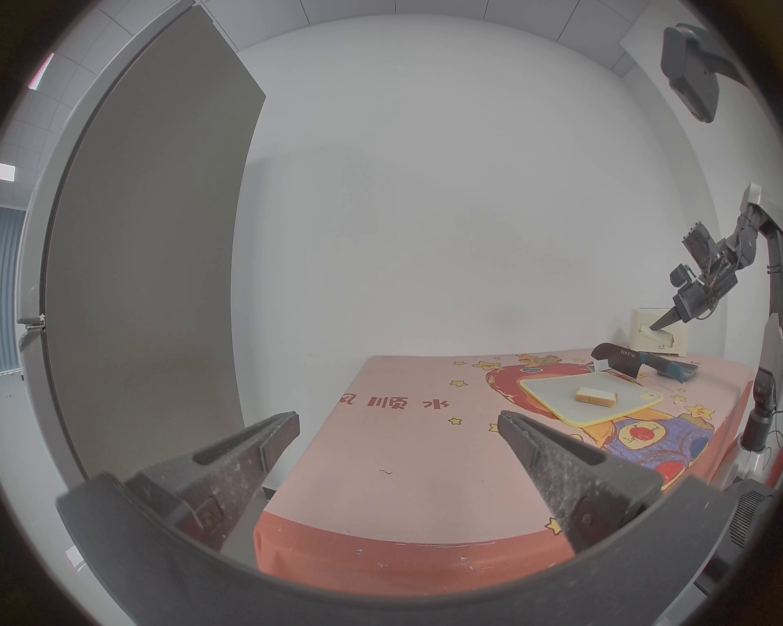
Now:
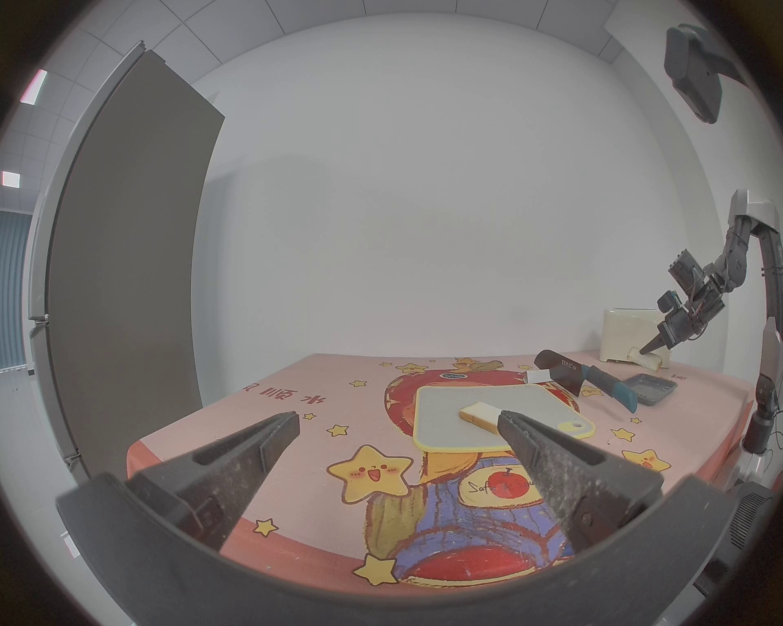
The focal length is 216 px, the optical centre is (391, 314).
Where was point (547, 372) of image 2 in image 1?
[606, 361]
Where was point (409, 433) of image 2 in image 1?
[553, 418]
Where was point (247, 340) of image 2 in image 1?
[290, 343]
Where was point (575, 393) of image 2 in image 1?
[633, 376]
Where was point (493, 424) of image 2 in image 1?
[607, 399]
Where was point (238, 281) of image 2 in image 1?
[279, 278]
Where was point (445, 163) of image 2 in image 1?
[499, 169]
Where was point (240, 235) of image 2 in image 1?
[280, 228]
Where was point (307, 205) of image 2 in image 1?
[362, 199]
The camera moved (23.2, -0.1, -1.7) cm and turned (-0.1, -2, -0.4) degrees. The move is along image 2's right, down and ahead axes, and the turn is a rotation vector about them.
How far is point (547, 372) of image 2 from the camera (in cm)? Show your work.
Match in image 1: (606, 361)
Lens distortion: too large to triangulate
Estimated depth ≈ 40.6 cm
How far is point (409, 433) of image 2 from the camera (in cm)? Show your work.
Match in image 1: (553, 418)
Lens distortion: too large to triangulate
Estimated depth ≈ 26.8 cm
